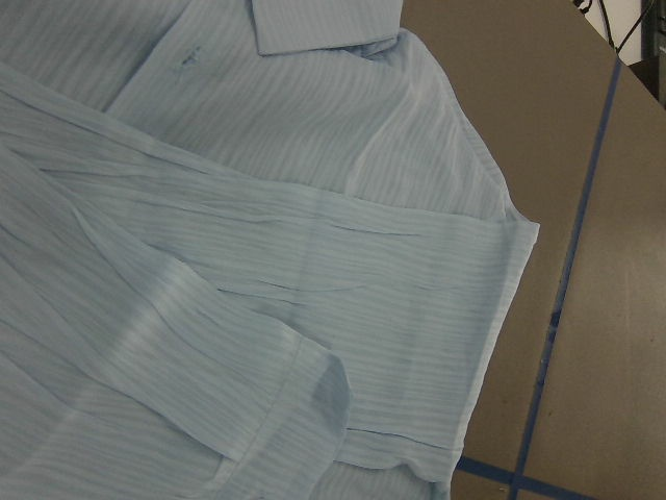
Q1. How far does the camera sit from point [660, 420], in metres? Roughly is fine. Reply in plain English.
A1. In this image, the depth of point [660, 420] is roughly 0.48 m.

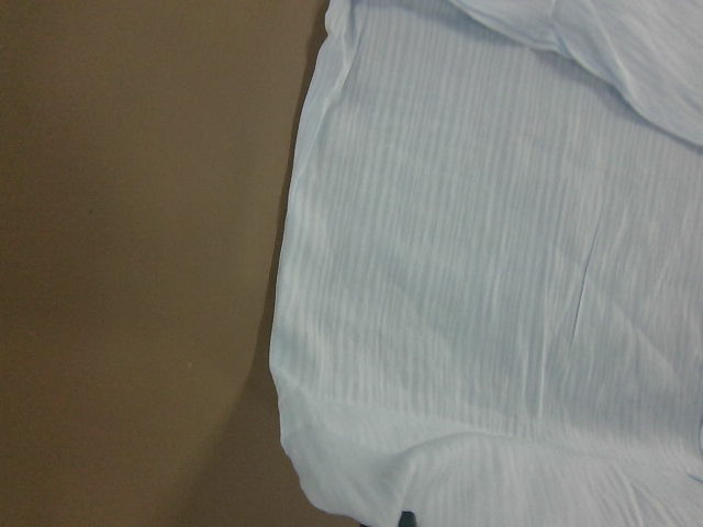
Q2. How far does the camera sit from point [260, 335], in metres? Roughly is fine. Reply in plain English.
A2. In this image, the depth of point [260, 335] is roughly 0.26 m.

